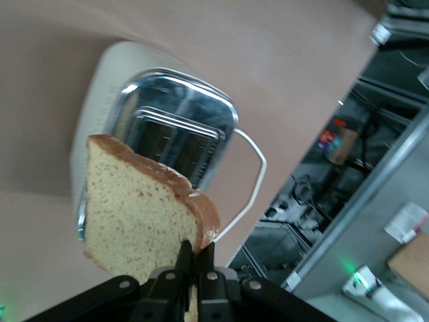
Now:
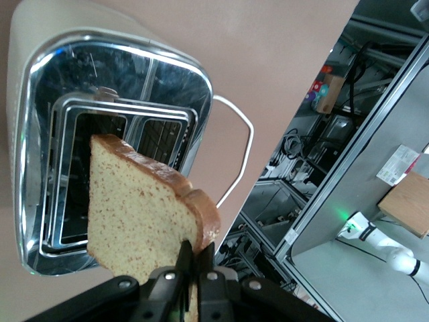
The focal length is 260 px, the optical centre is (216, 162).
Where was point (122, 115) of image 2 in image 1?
[172, 126]
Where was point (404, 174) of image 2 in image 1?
[414, 233]
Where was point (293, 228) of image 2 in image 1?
[296, 271]
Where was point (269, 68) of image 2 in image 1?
[284, 112]
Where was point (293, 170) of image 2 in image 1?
[302, 217]
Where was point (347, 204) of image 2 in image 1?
[353, 255]
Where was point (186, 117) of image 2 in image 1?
[214, 135]
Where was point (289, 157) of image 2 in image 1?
[298, 202]
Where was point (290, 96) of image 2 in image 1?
[300, 138]
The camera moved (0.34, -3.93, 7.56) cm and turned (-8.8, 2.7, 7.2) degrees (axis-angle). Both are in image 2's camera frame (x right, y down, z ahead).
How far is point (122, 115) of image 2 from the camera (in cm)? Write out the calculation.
In image 1: (172, 126)
Lens distortion: small
Without the rotation = (172, 126) rotated by (8.8, -2.7, -7.2) degrees = (151, 91)
Disparity in x = 151 - 122 = 29 px
Pixels from centre = 151 - 216 = -65 px
Depth = (focal length · move right - pixels from centre · move ahead) / disparity = (260 · 0.34 - (-65) · 7.56) / 29 = (88.4 - (-491.4)) / 29 = 579.8 / 29 = 20.0 cm
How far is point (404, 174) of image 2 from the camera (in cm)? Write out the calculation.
In image 1: (414, 233)
Lens distortion: small
Without the rotation = (414, 233) rotated by (8.8, -2.7, -7.2) degrees = (396, 167)
Disparity in x = 396 - 404 = -8 px, too small to triangulate
Depth ≈ 137.0 cm
